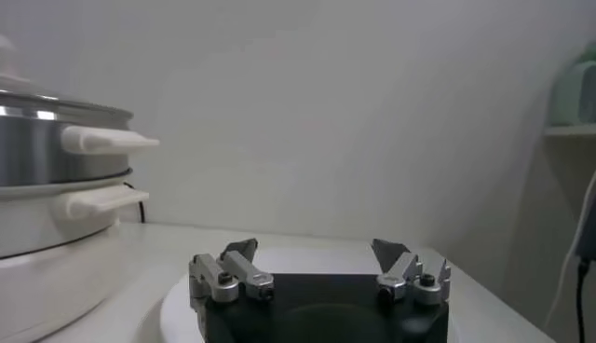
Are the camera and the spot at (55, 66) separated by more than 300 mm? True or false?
True.

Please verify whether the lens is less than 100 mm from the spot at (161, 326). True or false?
False.

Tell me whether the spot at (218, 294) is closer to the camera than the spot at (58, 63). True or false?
True.

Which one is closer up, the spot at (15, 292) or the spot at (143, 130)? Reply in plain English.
Looking at the spot at (15, 292) and the spot at (143, 130), the camera sits closer to the spot at (15, 292).

